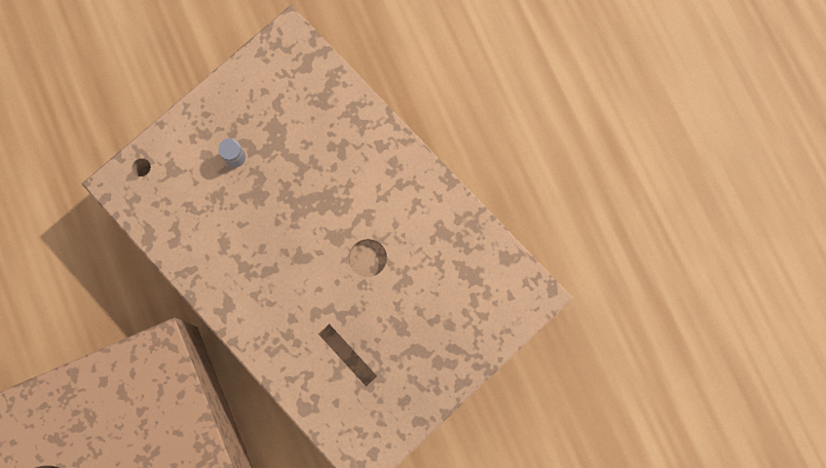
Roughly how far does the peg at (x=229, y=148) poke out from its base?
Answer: 0.4 in.
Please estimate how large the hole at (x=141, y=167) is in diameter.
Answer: 0.2 in.
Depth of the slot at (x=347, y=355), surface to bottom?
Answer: 0.2 in.
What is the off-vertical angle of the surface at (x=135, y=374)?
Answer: 90°.
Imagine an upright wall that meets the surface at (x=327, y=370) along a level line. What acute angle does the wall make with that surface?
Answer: 90°.
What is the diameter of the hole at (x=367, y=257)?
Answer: 0.4 in.
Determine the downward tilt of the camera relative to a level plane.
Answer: 80°.
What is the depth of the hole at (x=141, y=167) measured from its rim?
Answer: 0.3 in.
